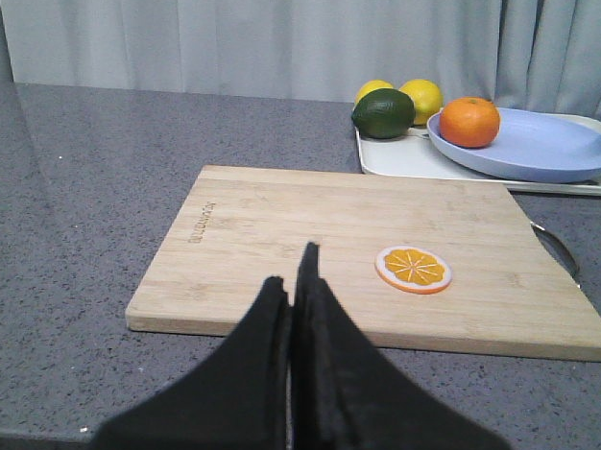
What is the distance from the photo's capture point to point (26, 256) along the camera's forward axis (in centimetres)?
39.6

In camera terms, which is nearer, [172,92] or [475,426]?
[475,426]

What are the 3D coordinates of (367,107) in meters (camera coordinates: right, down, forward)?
(0.089, -0.157, 0.625)

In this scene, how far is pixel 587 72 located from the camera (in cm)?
77.3

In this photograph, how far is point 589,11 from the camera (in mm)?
721

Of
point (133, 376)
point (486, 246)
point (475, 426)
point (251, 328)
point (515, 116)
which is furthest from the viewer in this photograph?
point (515, 116)

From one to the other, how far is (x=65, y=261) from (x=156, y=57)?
495mm

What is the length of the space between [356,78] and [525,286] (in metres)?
0.528

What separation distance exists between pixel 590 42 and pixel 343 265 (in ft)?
2.143

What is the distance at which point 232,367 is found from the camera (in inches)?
3.08

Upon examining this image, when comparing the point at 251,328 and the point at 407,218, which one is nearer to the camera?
the point at 251,328

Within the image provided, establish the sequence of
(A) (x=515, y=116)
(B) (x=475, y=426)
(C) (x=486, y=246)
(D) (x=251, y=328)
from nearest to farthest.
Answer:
1. (B) (x=475, y=426)
2. (D) (x=251, y=328)
3. (C) (x=486, y=246)
4. (A) (x=515, y=116)

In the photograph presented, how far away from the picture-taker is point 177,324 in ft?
1.060

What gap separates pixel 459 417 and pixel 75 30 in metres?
0.865

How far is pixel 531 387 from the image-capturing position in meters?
0.303

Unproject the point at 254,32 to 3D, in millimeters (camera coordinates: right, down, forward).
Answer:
(-74, -313, 753)

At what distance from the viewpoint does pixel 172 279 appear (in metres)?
0.351

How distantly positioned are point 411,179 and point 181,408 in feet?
1.559

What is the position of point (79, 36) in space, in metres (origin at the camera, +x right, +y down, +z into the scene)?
(-0.362, -0.308, 0.764)

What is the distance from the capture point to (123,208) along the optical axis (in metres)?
0.468

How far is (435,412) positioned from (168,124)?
669mm

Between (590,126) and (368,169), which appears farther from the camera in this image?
(590,126)

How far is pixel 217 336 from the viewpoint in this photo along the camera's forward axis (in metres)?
0.326
